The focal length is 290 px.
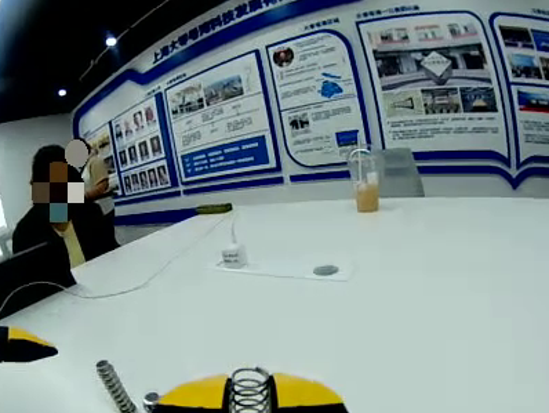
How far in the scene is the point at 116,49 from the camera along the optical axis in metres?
2.94

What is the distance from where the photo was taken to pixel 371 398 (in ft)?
0.60

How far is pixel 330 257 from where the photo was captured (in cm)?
50.2

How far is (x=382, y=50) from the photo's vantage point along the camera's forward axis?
5.800ft

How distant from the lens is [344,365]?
23.1 centimetres

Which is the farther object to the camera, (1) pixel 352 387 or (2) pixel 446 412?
(1) pixel 352 387

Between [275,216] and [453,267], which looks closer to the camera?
[453,267]

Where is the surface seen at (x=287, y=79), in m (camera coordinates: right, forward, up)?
(0.118, 2.178, 1.024)

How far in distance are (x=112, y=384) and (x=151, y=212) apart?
353.5 cm

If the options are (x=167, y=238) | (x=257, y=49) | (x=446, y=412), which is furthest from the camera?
(x=257, y=49)

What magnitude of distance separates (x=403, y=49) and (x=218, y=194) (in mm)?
2109

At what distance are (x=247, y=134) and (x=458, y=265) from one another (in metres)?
2.29

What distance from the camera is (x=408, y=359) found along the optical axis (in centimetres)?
21.7

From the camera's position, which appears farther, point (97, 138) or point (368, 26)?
point (97, 138)

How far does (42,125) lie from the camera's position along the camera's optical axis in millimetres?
3504

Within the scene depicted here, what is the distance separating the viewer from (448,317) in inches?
10.44

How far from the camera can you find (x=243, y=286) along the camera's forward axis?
43.7cm

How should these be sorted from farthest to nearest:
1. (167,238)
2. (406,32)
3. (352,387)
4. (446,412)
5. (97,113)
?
(97,113)
(406,32)
(167,238)
(352,387)
(446,412)

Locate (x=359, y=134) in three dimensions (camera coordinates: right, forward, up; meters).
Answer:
(0.627, 2.041, 0.537)

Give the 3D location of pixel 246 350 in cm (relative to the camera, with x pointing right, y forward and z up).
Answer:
(-2.8, 27.5, -14.9)

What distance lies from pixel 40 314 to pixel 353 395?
0.56 m

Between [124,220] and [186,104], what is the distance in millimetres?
2069

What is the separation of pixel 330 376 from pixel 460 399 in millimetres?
118
